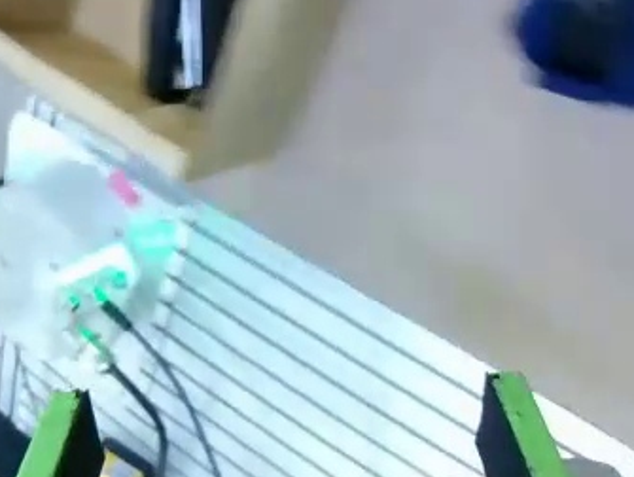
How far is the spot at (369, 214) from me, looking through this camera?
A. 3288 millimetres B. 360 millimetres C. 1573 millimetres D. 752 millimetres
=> B. 360 millimetres
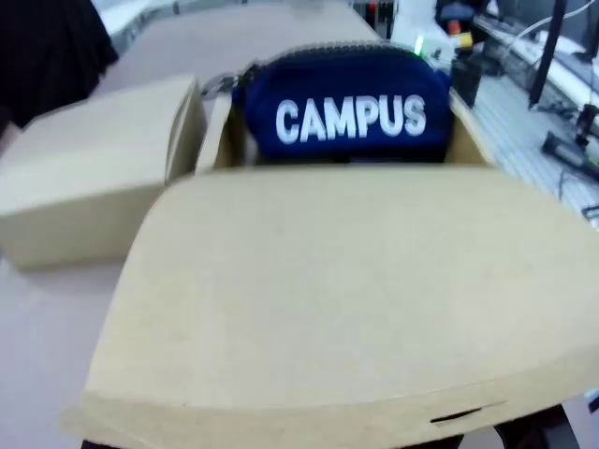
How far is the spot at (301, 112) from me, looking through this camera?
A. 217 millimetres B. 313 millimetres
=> B. 313 millimetres
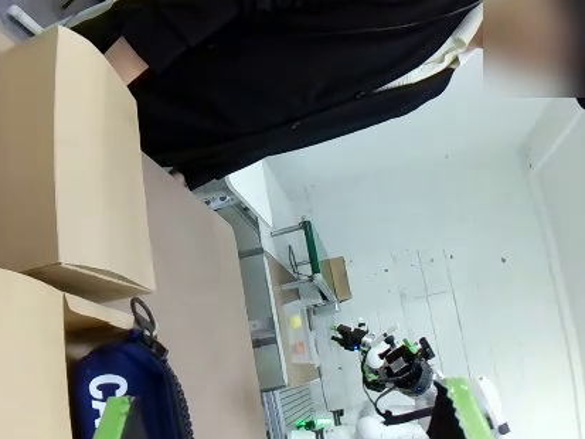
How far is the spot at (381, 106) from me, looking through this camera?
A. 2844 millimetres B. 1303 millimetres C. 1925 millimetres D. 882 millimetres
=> D. 882 millimetres
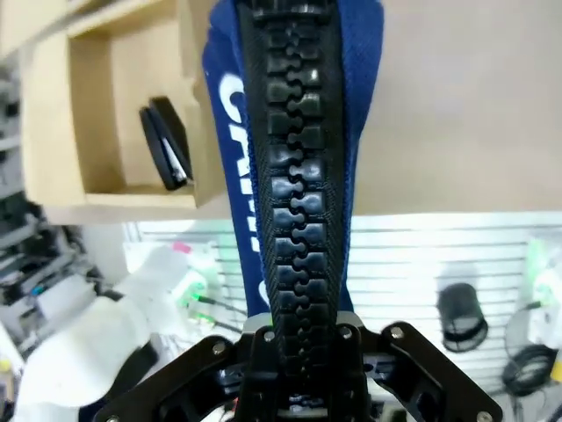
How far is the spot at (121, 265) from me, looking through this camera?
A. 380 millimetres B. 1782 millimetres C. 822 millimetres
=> B. 1782 millimetres
